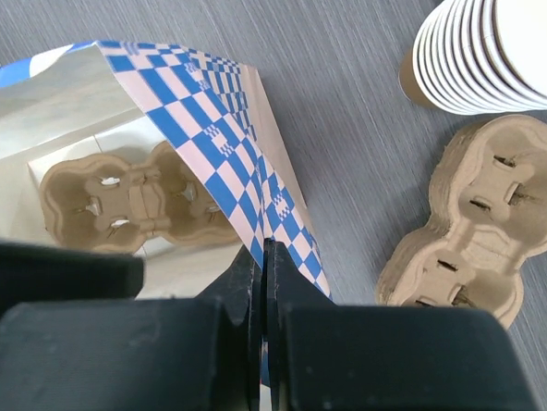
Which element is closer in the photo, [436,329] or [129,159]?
[436,329]

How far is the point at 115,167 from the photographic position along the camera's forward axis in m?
0.342

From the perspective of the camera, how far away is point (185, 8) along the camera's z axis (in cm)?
35.7

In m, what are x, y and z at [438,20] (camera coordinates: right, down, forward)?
(0.106, -0.118, 0.229)

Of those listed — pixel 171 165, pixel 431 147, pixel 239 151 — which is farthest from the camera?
pixel 431 147

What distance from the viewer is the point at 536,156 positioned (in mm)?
303

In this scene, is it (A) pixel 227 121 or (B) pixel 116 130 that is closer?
(A) pixel 227 121

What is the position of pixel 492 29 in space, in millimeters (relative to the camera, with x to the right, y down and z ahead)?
(98, -78, 159)

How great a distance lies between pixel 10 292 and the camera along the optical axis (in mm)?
96

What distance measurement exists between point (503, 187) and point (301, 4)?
0.259m

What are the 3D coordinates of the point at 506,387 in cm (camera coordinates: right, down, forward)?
(2.0, 1.5, 3.0)

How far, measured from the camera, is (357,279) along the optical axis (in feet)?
1.310

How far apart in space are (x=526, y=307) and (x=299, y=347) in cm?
46.7

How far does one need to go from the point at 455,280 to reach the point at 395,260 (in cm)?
6.5

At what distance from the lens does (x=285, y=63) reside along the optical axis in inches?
14.26

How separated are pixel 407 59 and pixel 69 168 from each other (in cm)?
32.5

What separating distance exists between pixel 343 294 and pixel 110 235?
25.9cm

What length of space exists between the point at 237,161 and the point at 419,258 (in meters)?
0.225

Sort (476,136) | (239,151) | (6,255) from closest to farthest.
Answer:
(6,255) < (239,151) < (476,136)

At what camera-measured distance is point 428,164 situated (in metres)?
0.374

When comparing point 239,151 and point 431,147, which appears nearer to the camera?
point 239,151

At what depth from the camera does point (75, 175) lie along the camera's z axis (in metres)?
0.355

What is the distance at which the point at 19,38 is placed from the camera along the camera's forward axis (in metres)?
0.371
